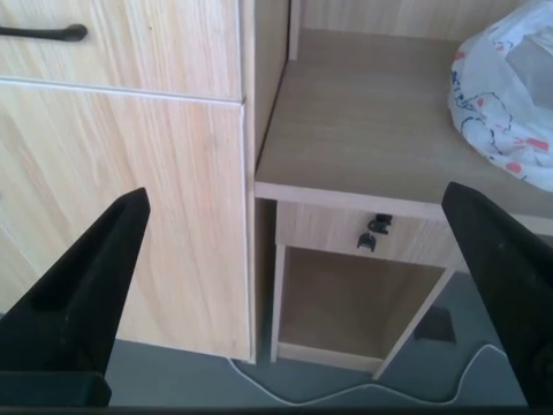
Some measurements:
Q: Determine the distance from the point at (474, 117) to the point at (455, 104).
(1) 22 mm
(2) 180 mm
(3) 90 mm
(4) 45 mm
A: (4)
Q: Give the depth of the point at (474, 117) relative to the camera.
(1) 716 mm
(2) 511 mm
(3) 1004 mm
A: (2)
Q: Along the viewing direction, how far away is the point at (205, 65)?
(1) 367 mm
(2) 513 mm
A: (1)
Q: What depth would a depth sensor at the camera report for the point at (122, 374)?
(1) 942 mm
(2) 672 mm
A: (1)
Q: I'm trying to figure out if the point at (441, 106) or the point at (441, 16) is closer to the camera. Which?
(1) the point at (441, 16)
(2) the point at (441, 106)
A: (2)
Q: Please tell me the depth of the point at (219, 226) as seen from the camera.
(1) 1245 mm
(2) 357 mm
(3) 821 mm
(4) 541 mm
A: (4)
